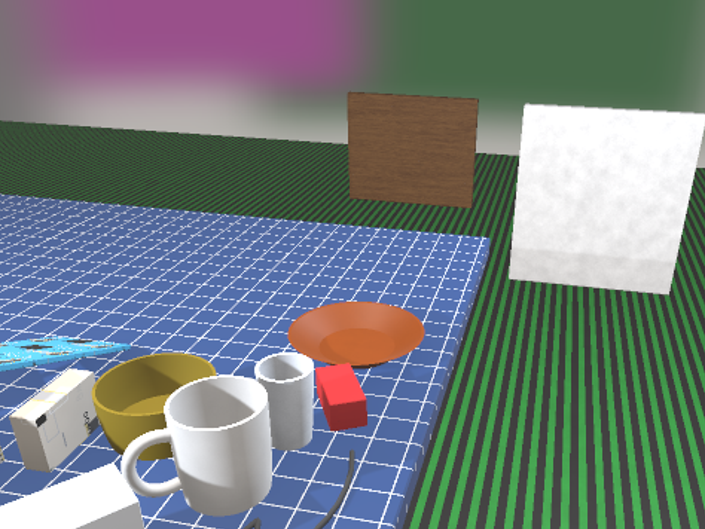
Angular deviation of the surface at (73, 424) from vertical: 0 degrees
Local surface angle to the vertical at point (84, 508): 90 degrees
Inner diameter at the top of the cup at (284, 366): 4.3 cm
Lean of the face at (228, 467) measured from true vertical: 1 degree
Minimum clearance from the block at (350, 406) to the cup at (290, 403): 1.4 cm
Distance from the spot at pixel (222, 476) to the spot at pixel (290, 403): 9.0 cm
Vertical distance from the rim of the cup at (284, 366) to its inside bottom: 7.1 cm
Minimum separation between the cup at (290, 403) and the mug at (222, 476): 1.5 cm
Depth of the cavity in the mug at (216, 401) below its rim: 7.6 cm
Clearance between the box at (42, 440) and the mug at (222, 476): 10.0 cm
